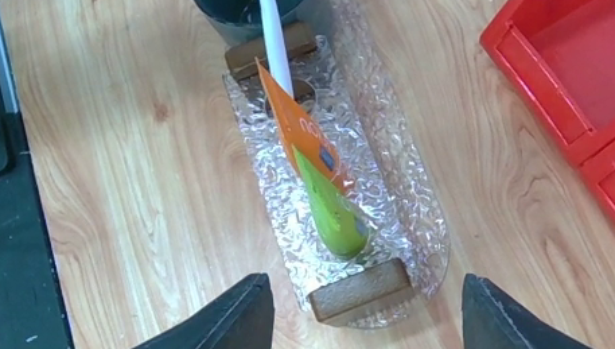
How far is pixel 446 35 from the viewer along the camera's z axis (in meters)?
0.46

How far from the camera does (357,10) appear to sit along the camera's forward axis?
1.573 feet

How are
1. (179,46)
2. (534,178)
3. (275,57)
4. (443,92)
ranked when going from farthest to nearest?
(179,46), (443,92), (534,178), (275,57)

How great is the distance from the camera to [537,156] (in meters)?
0.41

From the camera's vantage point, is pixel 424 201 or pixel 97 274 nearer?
pixel 424 201

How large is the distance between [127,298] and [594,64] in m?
0.40

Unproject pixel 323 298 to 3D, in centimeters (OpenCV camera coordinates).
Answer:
(1.0, 7.2, 33.2)

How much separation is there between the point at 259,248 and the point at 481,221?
0.544 feet

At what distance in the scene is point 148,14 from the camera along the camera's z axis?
0.52m

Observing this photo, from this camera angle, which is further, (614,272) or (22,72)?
(22,72)

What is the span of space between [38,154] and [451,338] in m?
0.36

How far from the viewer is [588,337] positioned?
1.211 feet

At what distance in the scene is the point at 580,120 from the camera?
0.37m

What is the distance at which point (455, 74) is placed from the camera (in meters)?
0.45

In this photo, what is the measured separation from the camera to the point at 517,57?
0.40 m

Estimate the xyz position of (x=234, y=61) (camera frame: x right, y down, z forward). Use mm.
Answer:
(-46, -73, 392)

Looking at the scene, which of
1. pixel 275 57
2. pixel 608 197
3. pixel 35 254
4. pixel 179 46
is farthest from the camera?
pixel 179 46

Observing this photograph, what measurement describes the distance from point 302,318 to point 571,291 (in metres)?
0.19

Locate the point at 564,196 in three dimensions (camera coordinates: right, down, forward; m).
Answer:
(0.186, 0.015, 0.401)

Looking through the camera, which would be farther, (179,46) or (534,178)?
(179,46)

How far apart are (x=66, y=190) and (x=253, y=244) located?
164 mm

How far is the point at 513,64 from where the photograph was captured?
40.5cm

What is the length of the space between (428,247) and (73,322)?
10.84 inches
